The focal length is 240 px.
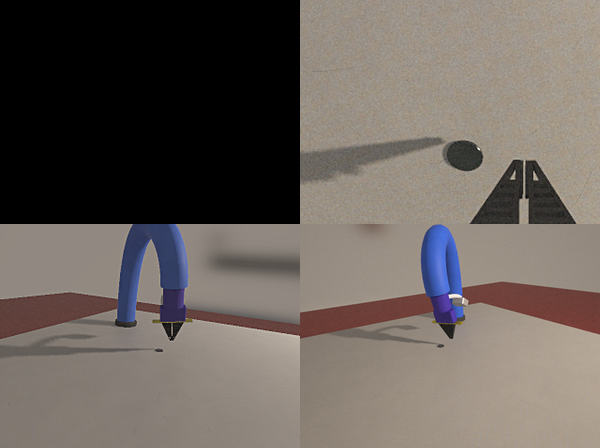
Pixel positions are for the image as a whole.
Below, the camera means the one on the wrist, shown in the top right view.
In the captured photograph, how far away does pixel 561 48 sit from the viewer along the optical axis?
11.4 cm

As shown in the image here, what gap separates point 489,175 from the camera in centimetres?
16.1

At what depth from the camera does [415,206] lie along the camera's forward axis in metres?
0.19

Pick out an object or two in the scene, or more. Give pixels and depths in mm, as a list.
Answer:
- coin [464,155]: 155 mm

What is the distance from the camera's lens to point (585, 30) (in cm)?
10.6

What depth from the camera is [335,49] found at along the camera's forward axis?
0.14 m

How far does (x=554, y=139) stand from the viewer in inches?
5.46

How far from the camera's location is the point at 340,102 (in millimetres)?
159

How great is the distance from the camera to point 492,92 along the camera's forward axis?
134 mm
